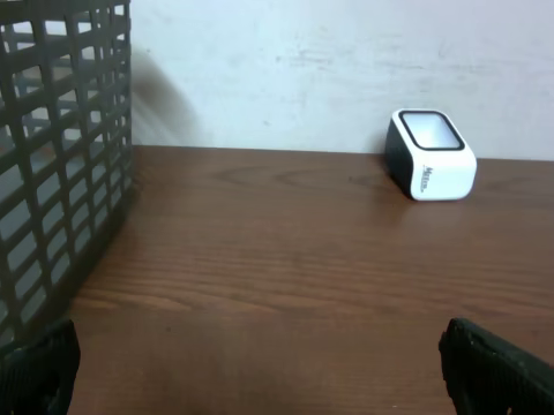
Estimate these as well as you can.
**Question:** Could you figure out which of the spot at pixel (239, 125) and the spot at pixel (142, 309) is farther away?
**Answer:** It would be the spot at pixel (239, 125).

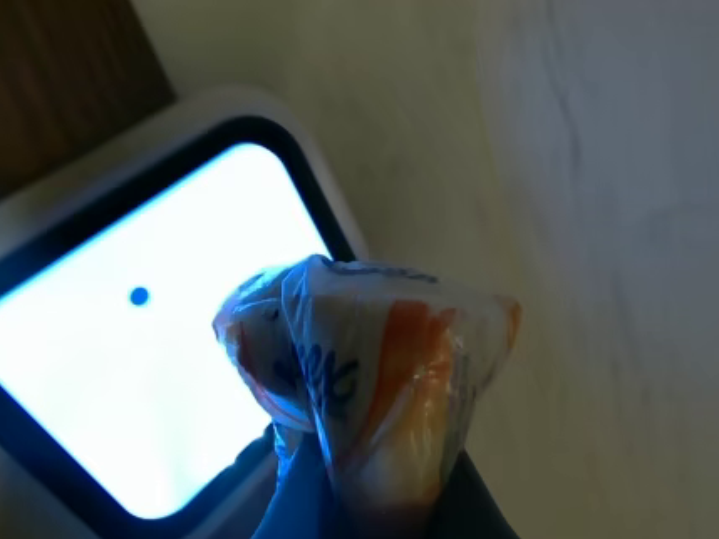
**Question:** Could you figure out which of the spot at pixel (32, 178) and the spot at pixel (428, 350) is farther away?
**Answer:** It would be the spot at pixel (32, 178).

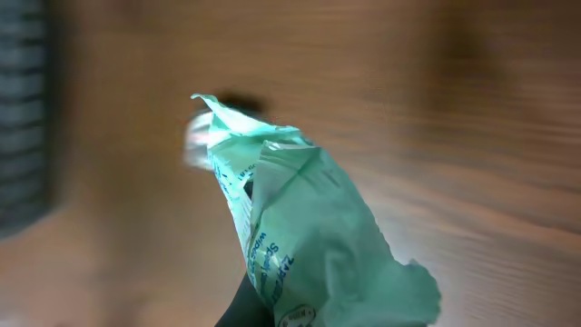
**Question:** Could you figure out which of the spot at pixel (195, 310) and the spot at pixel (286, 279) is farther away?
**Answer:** It would be the spot at pixel (195, 310).

